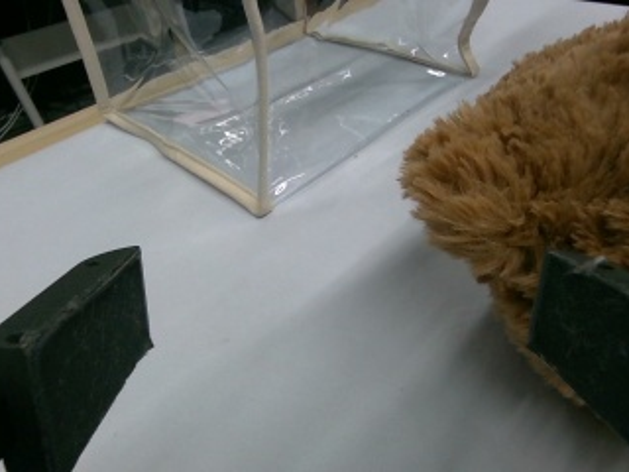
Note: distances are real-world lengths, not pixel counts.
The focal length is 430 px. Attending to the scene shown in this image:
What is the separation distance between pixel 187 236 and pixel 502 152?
191 millimetres

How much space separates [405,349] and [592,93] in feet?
0.410

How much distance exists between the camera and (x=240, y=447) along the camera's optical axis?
0.537ft

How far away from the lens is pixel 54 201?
28.8 cm

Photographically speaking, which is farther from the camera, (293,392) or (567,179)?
(293,392)

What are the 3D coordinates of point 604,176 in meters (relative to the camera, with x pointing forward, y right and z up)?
(0.095, 0.063, 0.013)

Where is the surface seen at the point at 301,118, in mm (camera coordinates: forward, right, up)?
(342, -11, 94)

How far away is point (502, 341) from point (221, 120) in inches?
10.49

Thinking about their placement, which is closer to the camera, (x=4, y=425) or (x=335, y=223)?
(x=4, y=425)

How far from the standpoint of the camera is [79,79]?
79.17 inches

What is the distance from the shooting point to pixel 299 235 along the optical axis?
24.7 cm

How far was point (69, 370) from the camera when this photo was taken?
0.217ft

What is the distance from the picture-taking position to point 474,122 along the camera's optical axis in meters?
0.120

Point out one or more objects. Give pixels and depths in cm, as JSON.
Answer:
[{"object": "teddy bear", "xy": [594, 166], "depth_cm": 9.6}]

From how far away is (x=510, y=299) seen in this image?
112mm

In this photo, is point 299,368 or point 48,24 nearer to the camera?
point 299,368

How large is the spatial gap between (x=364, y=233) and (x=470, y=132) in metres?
0.129

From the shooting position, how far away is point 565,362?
0.245 ft
